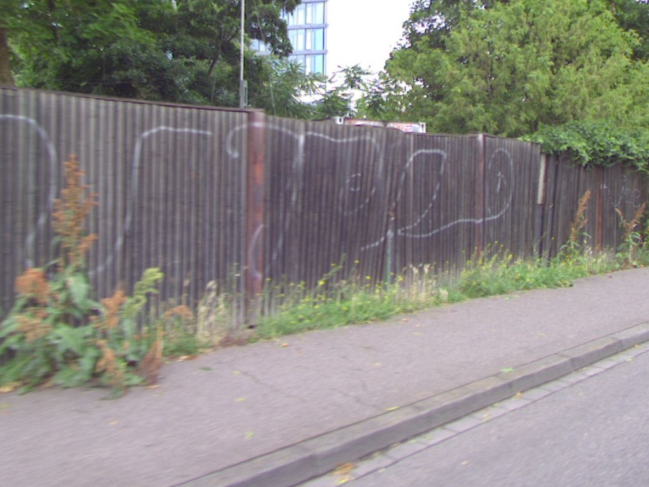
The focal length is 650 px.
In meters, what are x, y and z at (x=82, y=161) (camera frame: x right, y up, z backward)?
(-1.92, 0.62, -5.05)

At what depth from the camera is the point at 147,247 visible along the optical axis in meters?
5.48

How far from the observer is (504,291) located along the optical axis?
8.50m

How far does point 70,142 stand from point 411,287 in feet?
14.6

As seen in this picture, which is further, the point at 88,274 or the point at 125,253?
the point at 125,253

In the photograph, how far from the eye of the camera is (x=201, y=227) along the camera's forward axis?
5881 mm

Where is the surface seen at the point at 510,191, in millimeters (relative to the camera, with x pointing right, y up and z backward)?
(2693, 735, -9596)

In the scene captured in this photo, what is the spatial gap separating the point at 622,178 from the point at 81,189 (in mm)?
10784

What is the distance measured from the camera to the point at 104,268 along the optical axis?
17.1 feet

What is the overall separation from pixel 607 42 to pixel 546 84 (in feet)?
9.69

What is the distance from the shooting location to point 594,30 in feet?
51.6

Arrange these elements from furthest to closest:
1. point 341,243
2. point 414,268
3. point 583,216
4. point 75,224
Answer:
point 583,216
point 414,268
point 341,243
point 75,224

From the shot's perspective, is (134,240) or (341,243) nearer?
(134,240)

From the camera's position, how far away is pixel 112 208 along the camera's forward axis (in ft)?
17.2

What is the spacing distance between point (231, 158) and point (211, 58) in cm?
2253

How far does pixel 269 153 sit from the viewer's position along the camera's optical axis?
6.35 meters

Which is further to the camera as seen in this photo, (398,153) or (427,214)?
(427,214)

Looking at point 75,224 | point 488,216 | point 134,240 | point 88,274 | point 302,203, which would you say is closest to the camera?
point 75,224

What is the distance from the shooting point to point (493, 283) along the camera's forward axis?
335 inches

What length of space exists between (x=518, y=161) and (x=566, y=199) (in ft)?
5.36

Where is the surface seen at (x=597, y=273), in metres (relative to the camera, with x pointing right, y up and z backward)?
(4.21, -0.43, -10.35)

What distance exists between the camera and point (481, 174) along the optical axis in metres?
9.07

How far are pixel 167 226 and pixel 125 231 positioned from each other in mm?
387
